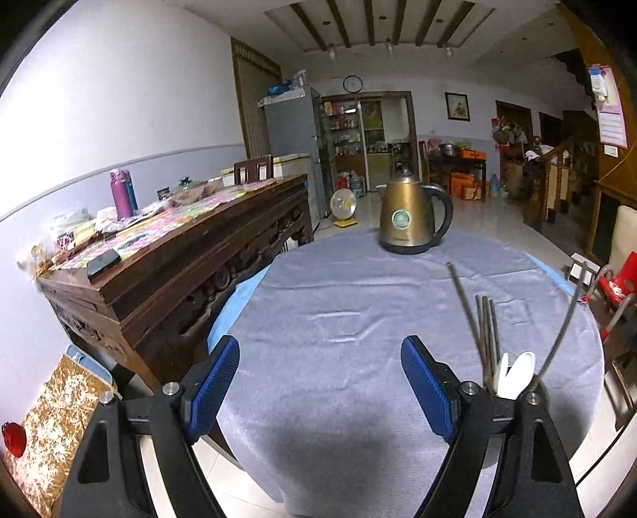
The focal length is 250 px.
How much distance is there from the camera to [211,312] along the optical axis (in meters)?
0.486

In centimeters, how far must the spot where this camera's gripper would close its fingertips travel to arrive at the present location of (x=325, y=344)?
27.3

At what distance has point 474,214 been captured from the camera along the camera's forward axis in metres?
2.753

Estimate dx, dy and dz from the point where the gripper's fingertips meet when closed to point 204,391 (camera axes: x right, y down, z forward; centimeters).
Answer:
(-3.9, 0.7, -5.9)

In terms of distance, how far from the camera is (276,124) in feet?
8.684

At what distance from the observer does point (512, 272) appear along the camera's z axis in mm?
477

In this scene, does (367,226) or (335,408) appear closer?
(335,408)

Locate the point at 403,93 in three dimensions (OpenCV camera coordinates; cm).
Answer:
(158.2, -333.1, 342.5)

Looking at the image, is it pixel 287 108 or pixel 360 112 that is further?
pixel 360 112

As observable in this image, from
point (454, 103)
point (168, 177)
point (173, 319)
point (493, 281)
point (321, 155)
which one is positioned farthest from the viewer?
point (454, 103)

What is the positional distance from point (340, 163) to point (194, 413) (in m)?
4.871

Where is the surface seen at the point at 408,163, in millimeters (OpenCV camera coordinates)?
(1838, -2214, 4350)

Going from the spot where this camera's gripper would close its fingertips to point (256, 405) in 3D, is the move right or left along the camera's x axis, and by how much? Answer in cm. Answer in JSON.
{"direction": "left", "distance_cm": 8.4}

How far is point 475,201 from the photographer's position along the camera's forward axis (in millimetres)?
3332

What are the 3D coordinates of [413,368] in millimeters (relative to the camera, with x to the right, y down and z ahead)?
(41, 40, 93)

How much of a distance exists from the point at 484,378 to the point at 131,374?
1610 mm

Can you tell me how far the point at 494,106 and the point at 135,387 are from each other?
6.271 meters

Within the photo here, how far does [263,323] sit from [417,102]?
4.855 m

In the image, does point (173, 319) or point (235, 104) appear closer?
point (173, 319)

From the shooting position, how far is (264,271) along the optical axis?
0.655 metres

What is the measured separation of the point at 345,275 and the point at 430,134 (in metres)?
4.571

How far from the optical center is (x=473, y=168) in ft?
10.735

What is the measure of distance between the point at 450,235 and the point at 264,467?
0.792m

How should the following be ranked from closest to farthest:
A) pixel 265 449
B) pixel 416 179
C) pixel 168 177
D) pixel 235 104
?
pixel 265 449 < pixel 416 179 < pixel 168 177 < pixel 235 104

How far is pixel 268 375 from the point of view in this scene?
13.43 inches

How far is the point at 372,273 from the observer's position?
22.60 inches

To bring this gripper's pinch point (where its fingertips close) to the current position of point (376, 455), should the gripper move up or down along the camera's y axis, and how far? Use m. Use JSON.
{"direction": "down", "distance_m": 0.170}
